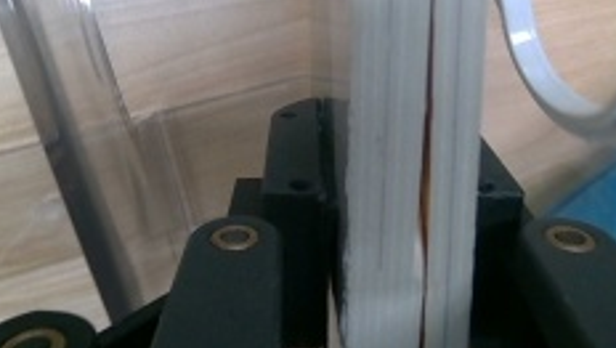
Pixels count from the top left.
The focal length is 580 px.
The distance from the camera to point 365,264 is 2.8 inches.
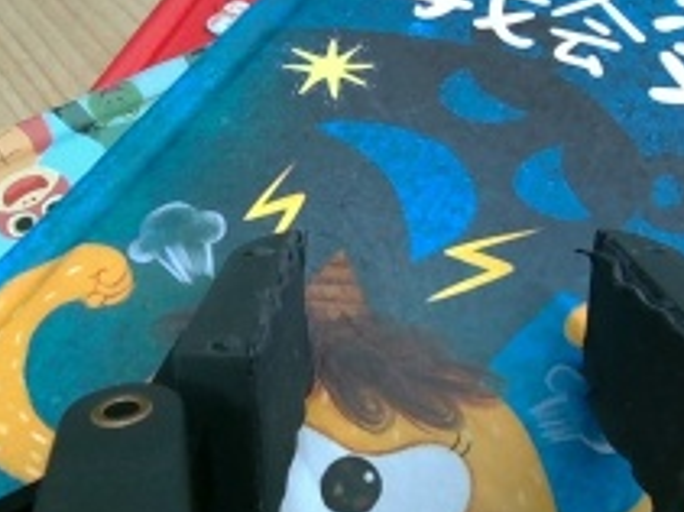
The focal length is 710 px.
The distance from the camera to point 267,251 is 3.5 inches.
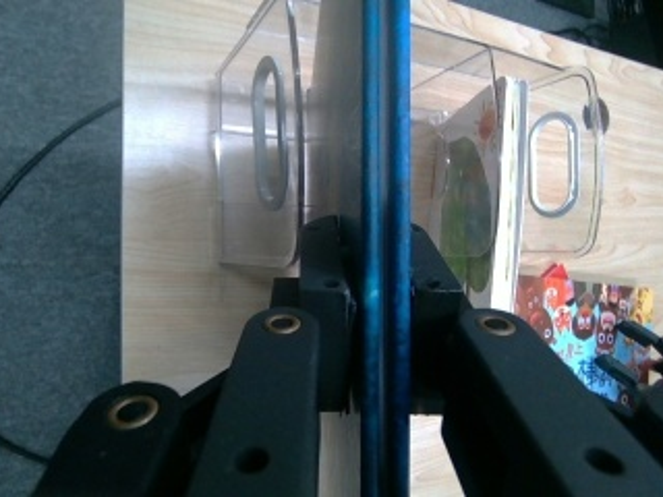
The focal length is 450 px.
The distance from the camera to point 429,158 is 16.9 inches.
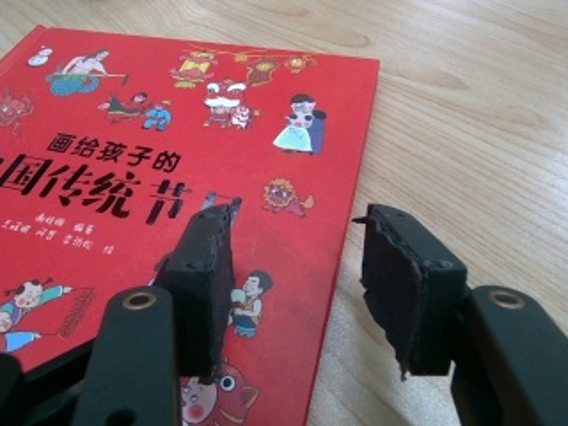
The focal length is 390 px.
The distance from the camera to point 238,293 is 4.2 inches.
